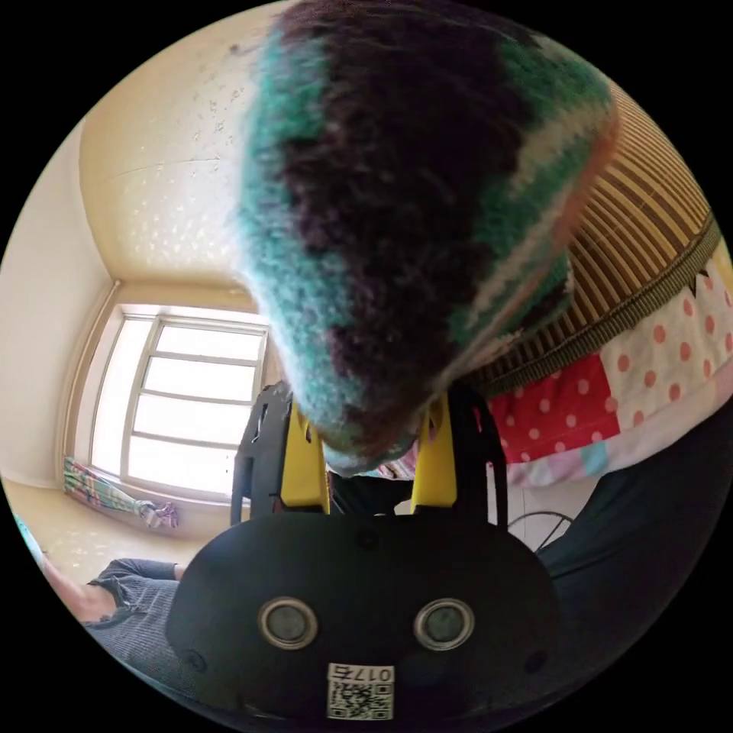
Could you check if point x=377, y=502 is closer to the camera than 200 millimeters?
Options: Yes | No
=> No
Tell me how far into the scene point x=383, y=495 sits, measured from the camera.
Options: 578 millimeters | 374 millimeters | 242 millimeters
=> 578 millimeters
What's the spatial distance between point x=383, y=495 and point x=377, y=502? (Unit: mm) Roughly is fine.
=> 28 millimeters
